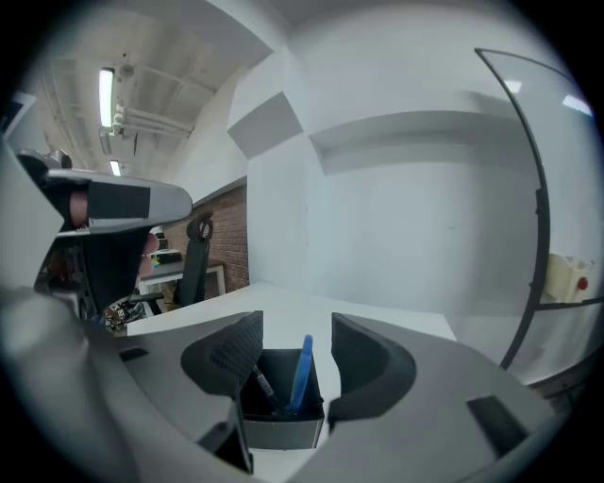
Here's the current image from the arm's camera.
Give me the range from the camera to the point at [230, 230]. 48.8 in
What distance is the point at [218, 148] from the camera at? 43.1 in
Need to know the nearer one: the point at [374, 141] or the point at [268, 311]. the point at [268, 311]
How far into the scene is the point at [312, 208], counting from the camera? 23.6 in
